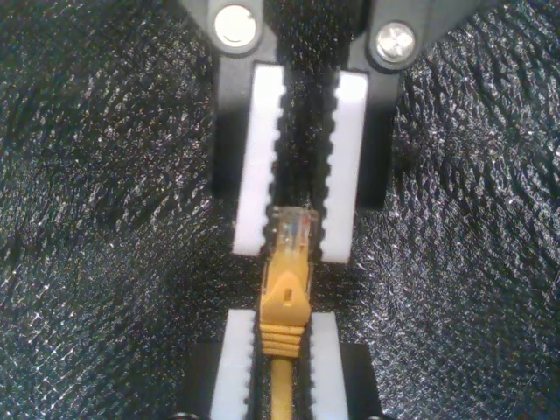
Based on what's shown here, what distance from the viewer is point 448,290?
369 millimetres

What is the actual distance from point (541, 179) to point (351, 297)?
6.13 inches

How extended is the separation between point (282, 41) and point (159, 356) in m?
0.240

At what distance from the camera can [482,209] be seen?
0.374 meters

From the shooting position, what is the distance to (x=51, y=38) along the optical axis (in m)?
0.395

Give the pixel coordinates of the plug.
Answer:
(290, 229)

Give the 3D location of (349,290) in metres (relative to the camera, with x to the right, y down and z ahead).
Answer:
(0.044, 0.057, 0.370)

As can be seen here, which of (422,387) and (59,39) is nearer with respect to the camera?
(422,387)

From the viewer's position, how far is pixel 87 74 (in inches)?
15.39

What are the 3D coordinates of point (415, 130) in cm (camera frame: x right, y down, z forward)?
(9.1, -5.5, 38.0)

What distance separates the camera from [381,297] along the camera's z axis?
36.9 cm

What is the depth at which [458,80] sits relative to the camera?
1.253ft

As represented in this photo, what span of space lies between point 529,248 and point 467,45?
0.150 meters

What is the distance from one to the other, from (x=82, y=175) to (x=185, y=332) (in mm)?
135

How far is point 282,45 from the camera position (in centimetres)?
38.9

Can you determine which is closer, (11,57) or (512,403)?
(512,403)

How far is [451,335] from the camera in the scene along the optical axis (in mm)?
365
